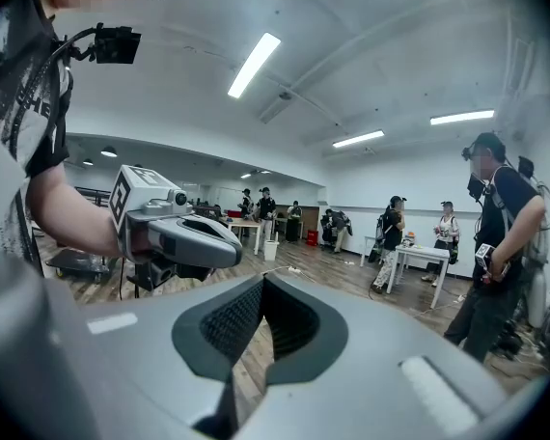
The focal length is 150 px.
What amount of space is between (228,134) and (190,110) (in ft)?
3.102

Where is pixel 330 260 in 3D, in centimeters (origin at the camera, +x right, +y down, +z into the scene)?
(145.0, 106.2, 367.6)

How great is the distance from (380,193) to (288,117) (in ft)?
10.903

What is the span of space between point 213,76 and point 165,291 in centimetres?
351.3

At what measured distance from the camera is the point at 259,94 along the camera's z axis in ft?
7.657

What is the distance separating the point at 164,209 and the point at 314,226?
573.9 centimetres

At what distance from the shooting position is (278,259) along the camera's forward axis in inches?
132.14

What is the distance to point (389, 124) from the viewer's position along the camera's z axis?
2548mm

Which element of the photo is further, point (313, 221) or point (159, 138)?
point (313, 221)

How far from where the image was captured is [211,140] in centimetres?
257.6

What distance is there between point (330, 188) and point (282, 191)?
2.293m

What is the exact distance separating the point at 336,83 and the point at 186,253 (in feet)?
10.917

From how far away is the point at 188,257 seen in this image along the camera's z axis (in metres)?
0.143

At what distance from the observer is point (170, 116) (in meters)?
1.939

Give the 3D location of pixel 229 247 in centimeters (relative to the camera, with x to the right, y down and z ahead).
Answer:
(-4.9, 3.0, 15.2)

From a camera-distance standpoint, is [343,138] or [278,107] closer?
[278,107]

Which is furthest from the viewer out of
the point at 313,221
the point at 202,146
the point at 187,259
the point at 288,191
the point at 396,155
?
the point at 288,191

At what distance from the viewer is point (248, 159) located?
3189mm

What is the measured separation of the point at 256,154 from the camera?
329.4 cm

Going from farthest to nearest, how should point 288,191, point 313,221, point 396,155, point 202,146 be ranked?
point 288,191 → point 313,221 → point 396,155 → point 202,146

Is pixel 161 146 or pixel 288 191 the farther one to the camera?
pixel 288 191

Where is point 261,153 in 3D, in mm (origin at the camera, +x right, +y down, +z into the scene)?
(-342, -1644, 3371)

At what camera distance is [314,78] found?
5.896 ft
